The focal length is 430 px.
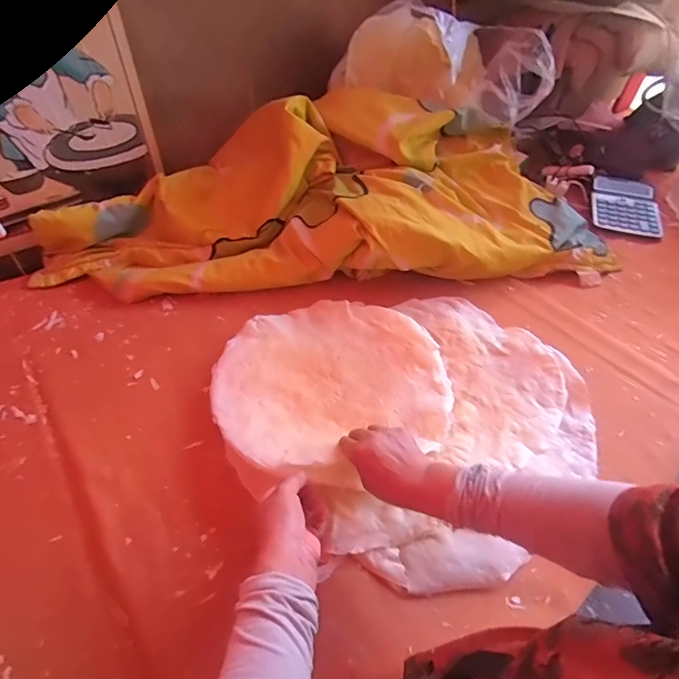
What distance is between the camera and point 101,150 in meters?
0.859

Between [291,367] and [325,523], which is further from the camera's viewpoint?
[291,367]

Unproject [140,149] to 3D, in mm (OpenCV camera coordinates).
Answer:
(-414, -396, 900)

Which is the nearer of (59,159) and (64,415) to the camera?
(64,415)

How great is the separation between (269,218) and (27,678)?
0.738 meters

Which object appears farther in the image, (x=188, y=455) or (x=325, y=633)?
(x=188, y=455)

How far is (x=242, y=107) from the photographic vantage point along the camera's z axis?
995mm

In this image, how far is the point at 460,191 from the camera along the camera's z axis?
0.902 m

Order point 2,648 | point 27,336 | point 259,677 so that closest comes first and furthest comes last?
point 259,677, point 2,648, point 27,336

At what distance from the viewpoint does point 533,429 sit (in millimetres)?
625

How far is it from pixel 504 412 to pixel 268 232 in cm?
55.1

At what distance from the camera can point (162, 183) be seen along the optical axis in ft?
2.879

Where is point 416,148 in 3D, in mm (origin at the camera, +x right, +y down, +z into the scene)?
(153, -381, 859)

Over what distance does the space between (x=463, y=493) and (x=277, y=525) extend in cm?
18.6

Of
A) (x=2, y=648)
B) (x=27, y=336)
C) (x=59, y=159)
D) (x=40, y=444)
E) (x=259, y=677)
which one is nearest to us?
(x=259, y=677)

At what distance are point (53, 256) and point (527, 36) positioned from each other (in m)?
1.069

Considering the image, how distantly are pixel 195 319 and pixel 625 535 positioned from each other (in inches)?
27.08

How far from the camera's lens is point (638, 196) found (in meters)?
1.066

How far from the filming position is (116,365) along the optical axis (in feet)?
2.299

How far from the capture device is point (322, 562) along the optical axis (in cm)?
50.7

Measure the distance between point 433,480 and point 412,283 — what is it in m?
0.491

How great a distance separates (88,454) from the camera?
59.7 cm

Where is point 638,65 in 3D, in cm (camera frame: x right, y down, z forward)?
(73.9, -67.7, 106.6)
